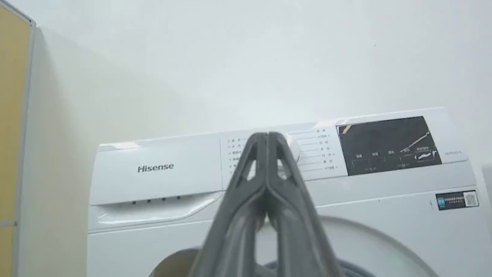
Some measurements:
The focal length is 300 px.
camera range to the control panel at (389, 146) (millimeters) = 474
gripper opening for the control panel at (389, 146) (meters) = 0.08
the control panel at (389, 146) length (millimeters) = 153
